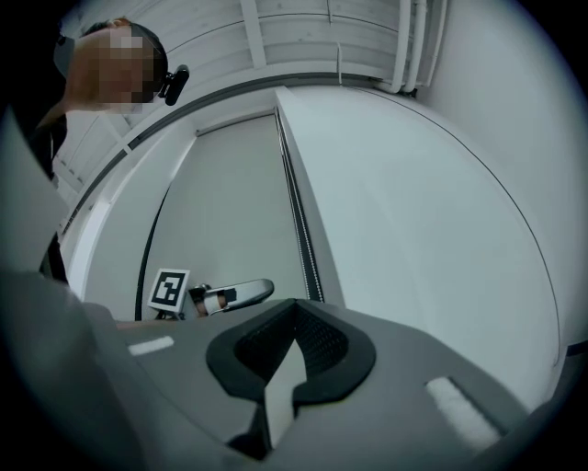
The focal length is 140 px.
Give me the depth of the point at (296, 229).
Roughly 45.0cm
When you look at this picture and think about how far things are from the camera, which would you say is nearer, the point at (364, 269) or the point at (318, 180)?
The point at (364, 269)
What's the range from the camera to the point at (307, 288)?
Roughly 36.7cm
